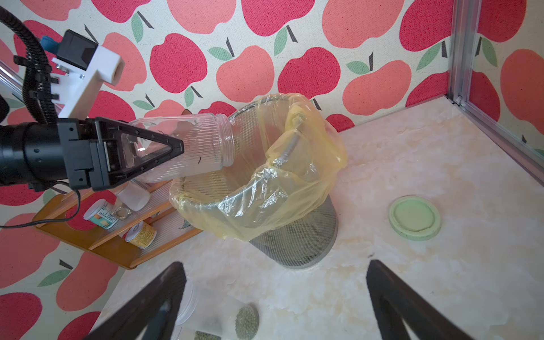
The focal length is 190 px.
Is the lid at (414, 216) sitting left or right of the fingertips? Right.
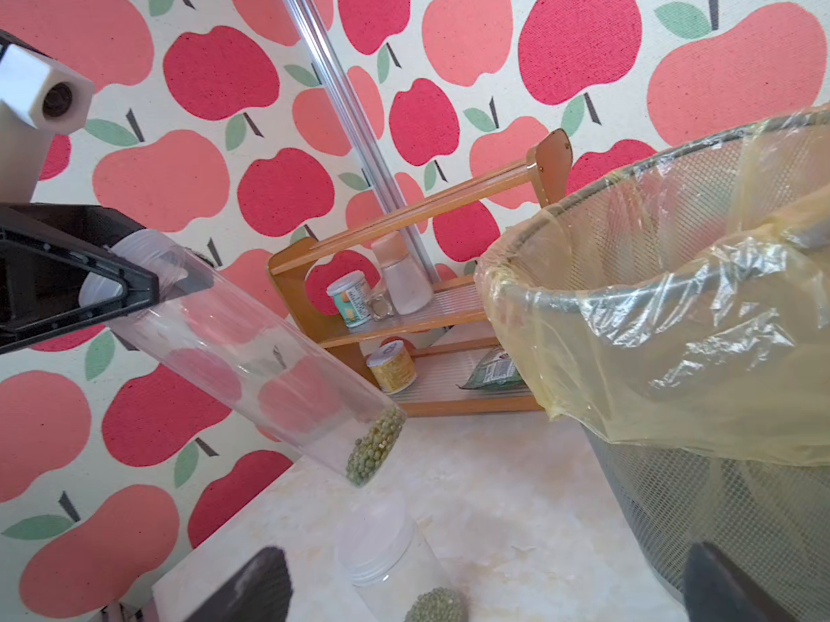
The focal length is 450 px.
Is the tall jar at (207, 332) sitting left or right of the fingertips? Left.
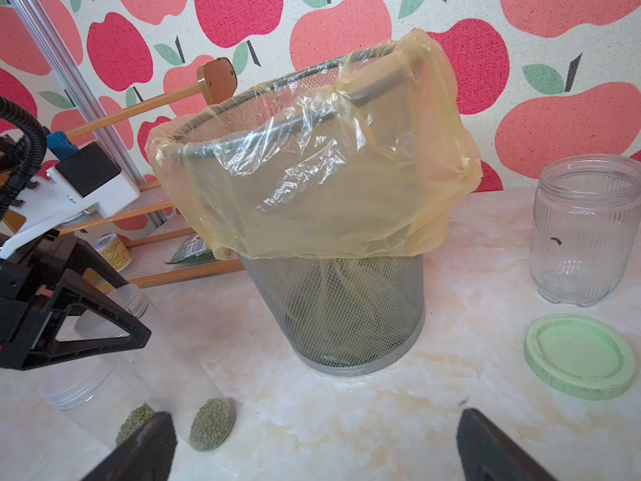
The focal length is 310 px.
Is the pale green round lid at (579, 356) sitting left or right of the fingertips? Right.
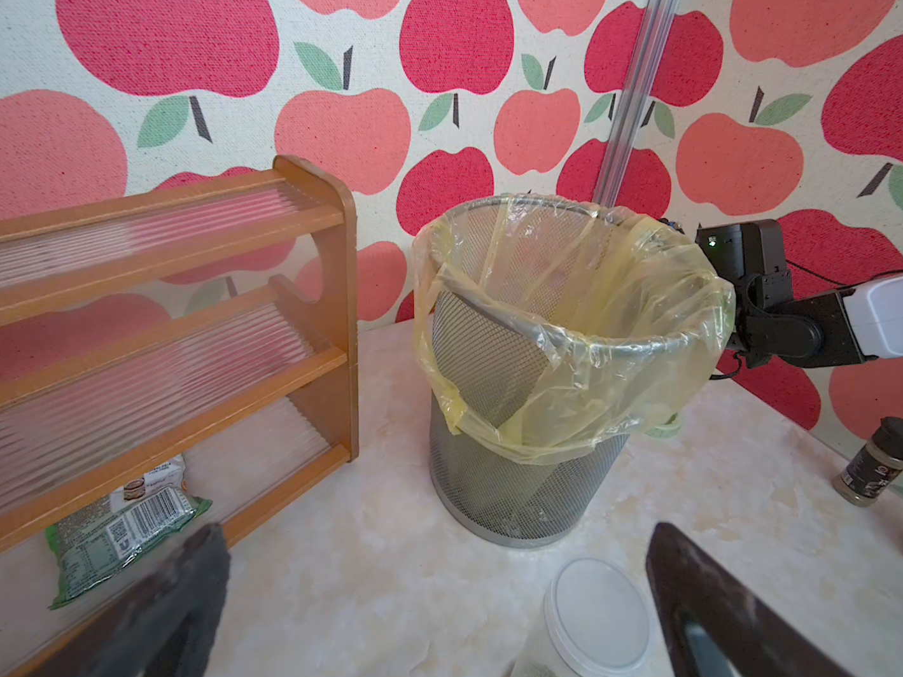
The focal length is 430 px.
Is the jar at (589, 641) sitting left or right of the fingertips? Right.
